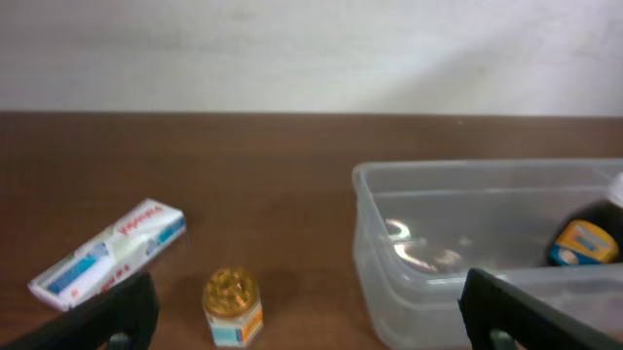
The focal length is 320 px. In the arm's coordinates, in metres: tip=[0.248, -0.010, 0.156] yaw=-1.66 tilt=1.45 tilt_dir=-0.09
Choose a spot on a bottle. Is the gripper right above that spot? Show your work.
Bottle: at (587, 242)
Going straight down, the gripper lands: below the image
Offset right in the image ≈ 0.264 m
Offset up in the image ≈ 0.152 m
Image right, in the arm's axes = (cos(yaw), sin(yaw)) = (cos(-1.66), sin(-1.66)) = (-0.089, -0.996)
Image up, in the arm's axes = (-sin(yaw), cos(yaw)) = (0.996, -0.089)
Move = offset right · image right + offset up · image up = 0.264 · (-0.089, -0.996) + 0.152 · (0.996, -0.089) = (0.128, -0.276) m
Goal = tip + move = (0.248, -0.010) + (0.128, -0.276) = (0.376, -0.286) m
Length of the move = √(0.128² + (-0.276)²) = 0.304 m
Lined up (within 0.02 m)? 0.304 ≥ 0.02, so no
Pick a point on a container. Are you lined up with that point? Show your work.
Container: at (455, 217)
Going straight down, the gripper lands: below the image
Offset right in the image ≈ 0.159 m
Offset up in the image ≈ 0.198 m
Image right, in the arm's axes = (cos(yaw), sin(yaw)) = (cos(-1.66), sin(-1.66)) = (-0.089, -0.996)
Image up, in the arm's axes = (-sin(yaw), cos(yaw)) = (0.996, -0.089)
Move = offset right · image right + offset up · image up = 0.159 · (-0.089, -0.996) + 0.198 · (0.996, -0.089) = (0.183, -0.176) m
Goal = tip + move = (0.248, -0.010) + (0.183, -0.176) = (0.431, -0.186) m
Length of the move = √(0.183² + (-0.176)²) = 0.254 m
Lined up (within 0.02 m)? 0.254 ≥ 0.02, so no
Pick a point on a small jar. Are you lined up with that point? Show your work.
Small jar: at (232, 305)
Going straight down, the gripper lands: below the image
Offset right in the image ≈ -0.050 m
Offset up in the image ≈ 0.073 m
Image right, in the arm's axes = (cos(yaw), sin(yaw)) = (cos(-1.66), sin(-1.66)) = (-0.089, -0.996)
Image up, in the arm's axes = (-sin(yaw), cos(yaw)) = (0.996, -0.089)
Move = offset right · image right + offset up · image up = -0.050 · (-0.089, -0.996) + 0.073 · (0.996, -0.089) = (0.077, 0.043) m
Goal = tip + move = (0.248, -0.010) + (0.077, 0.043) = (0.325, 0.033) m
Length of the move = √(0.077² + 0.043²) = 0.088 m
Lined up (within 0.02 m)? 0.088 ≥ 0.02, so no
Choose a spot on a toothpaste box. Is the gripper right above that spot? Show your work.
Toothpaste box: at (111, 257)
Going straight down, the gripper lands: below the image
Offset right in the image ≈ -0.167 m
Offset up in the image ≈ 0.126 m
Image right, in the arm's axes = (cos(yaw), sin(yaw)) = (cos(-1.66), sin(-1.66)) = (-0.089, -0.996)
Image up, in the arm's axes = (-sin(yaw), cos(yaw)) = (0.996, -0.089)
Move = offset right · image right + offset up · image up = -0.167 · (-0.089, -0.996) + 0.126 · (0.996, -0.089) = (0.140, 0.155) m
Goal = tip + move = (0.248, -0.010) + (0.140, 0.155) = (0.388, 0.145) m
Length of the move = √(0.140² + 0.155²) = 0.209 m
Lined up (within 0.02 m)? 0.209 ≥ 0.02, so no
